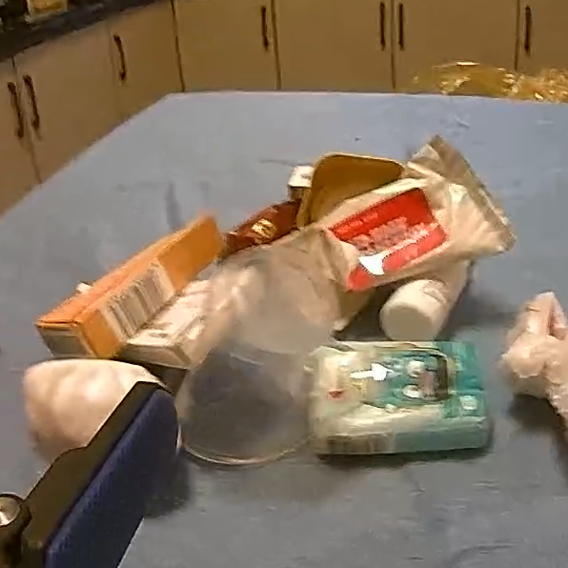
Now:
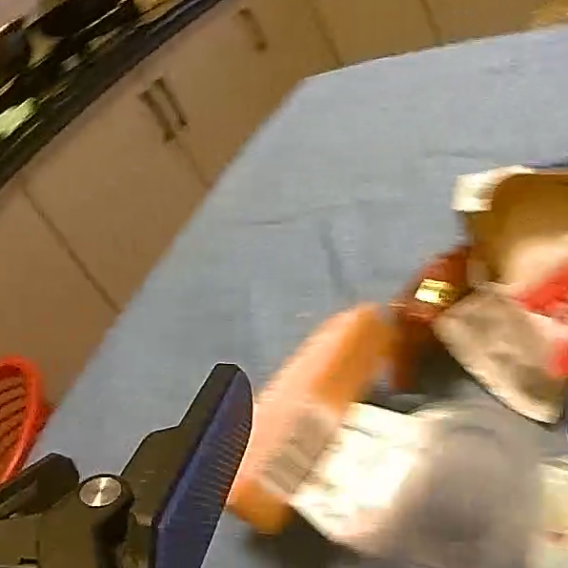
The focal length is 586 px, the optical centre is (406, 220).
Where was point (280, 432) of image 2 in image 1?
[131, 284]
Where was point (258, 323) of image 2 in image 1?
[102, 250]
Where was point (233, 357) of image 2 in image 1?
[76, 272]
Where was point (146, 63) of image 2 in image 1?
[20, 57]
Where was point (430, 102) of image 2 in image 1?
[274, 127]
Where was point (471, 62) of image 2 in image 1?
[315, 105]
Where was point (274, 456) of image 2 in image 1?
[123, 301]
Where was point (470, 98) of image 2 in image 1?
[309, 129]
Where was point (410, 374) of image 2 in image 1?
hidden
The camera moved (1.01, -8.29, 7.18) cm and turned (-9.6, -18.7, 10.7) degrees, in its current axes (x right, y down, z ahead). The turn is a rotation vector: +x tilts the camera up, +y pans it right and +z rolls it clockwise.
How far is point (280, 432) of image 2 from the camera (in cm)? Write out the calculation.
Match in image 1: (131, 284)
Lens distortion: too large to triangulate
Depth ≈ 20.9 cm
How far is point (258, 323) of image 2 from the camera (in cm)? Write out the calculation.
Match in image 1: (102, 250)
Lens distortion: too large to triangulate
Depth ≈ 35.8 cm
